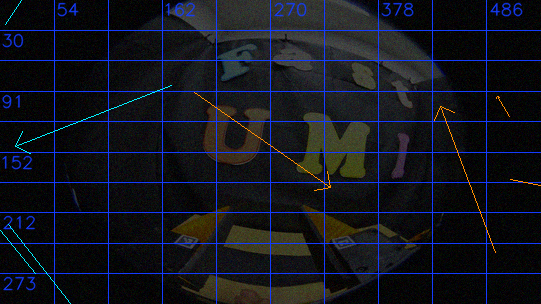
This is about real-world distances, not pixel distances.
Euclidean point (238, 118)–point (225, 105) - 0.11 m
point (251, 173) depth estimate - 0.52 m
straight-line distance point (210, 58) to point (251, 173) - 0.78 m
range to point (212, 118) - 0.55 m
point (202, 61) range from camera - 0.54 m
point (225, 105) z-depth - 0.55 m
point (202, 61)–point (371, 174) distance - 1.15 m
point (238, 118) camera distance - 0.55 m
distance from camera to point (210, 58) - 0.55 m
